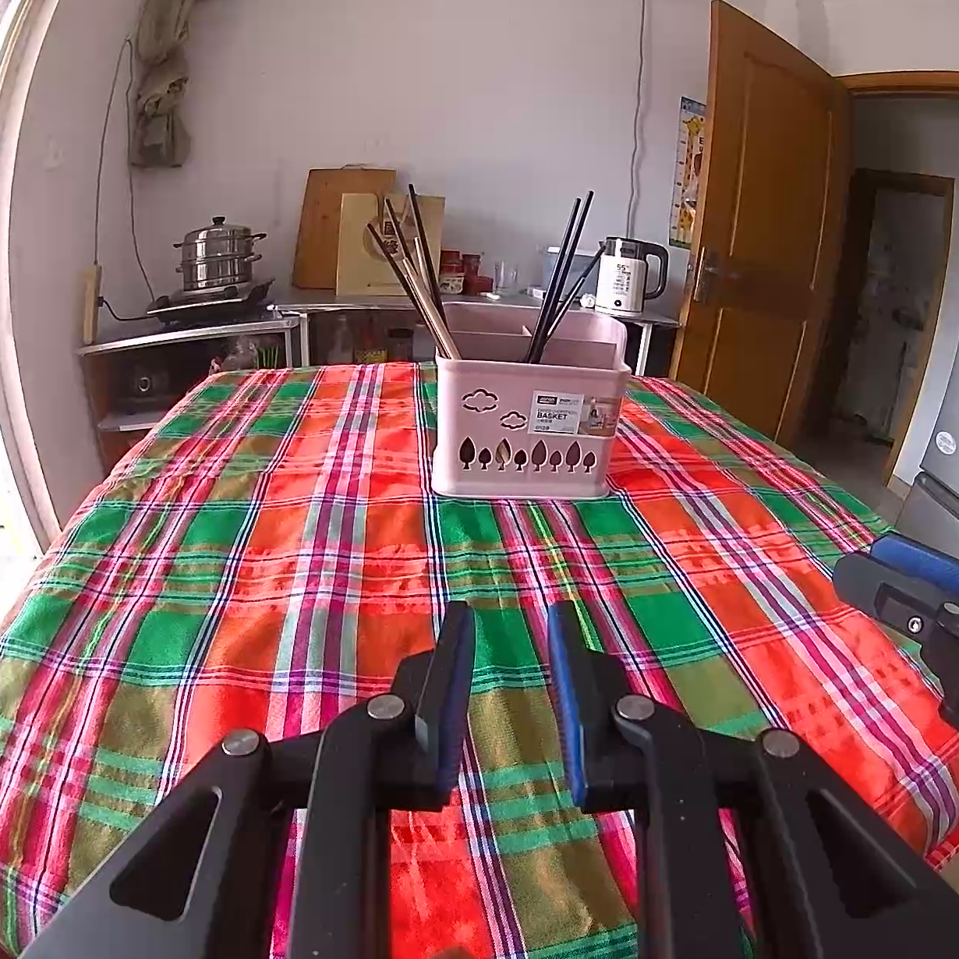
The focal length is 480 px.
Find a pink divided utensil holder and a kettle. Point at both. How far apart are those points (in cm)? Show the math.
Pink divided utensil holder: pixel (522, 429), depth ≈ 36.1 cm
Kettle: pixel (622, 267), depth ≈ 126.4 cm
Gap in the image plane ≈ 67.6 cm
Depth gap = 126.4 − 36.1 = 90.3 cm
Straight-line distance = √(gap in the image plane² + depth gap²) = √(67.6² + 90.3²) = 112.8 cm
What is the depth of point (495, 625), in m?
0.258
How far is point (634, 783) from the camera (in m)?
0.062
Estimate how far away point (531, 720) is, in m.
0.206
